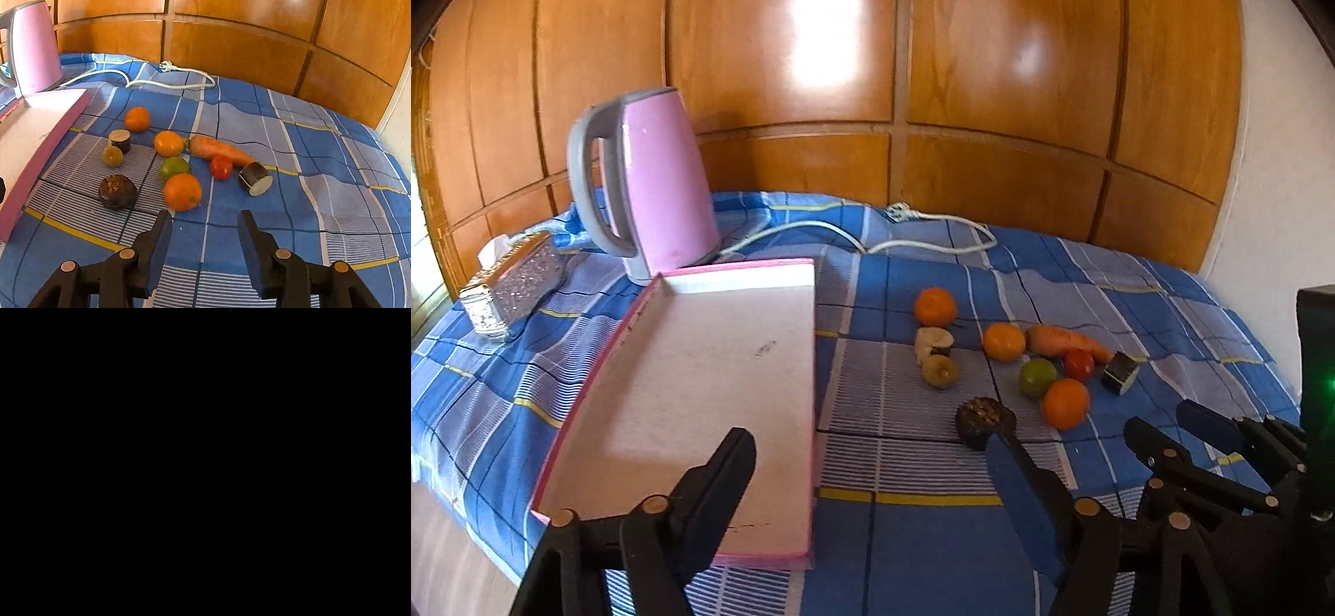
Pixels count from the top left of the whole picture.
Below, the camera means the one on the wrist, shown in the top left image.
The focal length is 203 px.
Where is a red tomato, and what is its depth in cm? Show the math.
Pixel: (221, 167)
Edge pixels: (216, 156), (227, 178)
Span in the image = √((227 − 216)² + (178 − 156)²) = 25 px
True span ≈ 3.0 cm
Depth = focal length × true span / span in the image = 203 × 3.0 / 25 = 24.4 cm
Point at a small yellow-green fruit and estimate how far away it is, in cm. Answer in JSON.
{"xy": [113, 156], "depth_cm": 22.6}
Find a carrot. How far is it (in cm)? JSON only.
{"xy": [220, 150], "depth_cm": 26.0}
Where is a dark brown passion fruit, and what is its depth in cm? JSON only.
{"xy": [117, 192], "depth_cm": 18.5}
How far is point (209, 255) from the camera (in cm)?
17.1
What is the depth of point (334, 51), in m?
0.41
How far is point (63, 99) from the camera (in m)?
0.31
